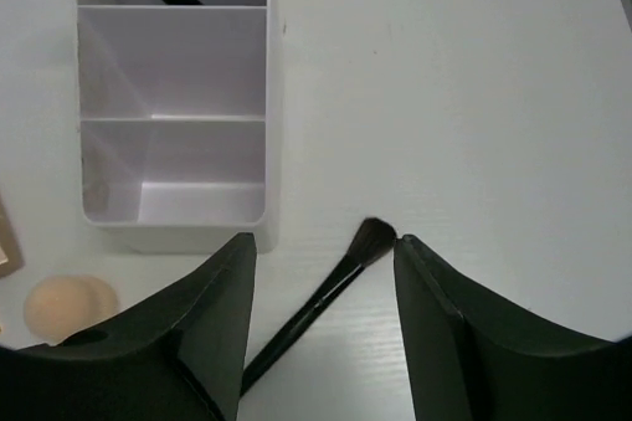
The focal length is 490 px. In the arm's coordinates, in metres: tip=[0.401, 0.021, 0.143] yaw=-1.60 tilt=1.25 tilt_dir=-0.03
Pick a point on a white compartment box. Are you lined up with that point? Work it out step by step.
White compartment box: at (181, 81)
Spot straight below the gripper: (327, 310)
Error right in the image ≈ -0.088 m
Error up in the image ≈ 0.127 m
Image right, in the arm's axes = (cos(yaw), sin(yaw)) = (cos(-1.60), sin(-1.60)) = (-0.029, -1.000)
Image up, in the arm's axes = (-sin(yaw), cos(yaw)) = (1.000, -0.029)
Move = error right × image right + error up × image up = -0.088 × (-0.029, -1.000) + 0.127 × (1.000, -0.029) = (0.130, 0.084) m
Target = tip + move = (0.401, 0.021) + (0.130, 0.084) = (0.531, 0.105) m
Distance to move = √(0.130² + 0.084²) = 0.155 m
Lined up (within 0.02 m)? 0.155 ≥ 0.02, so no
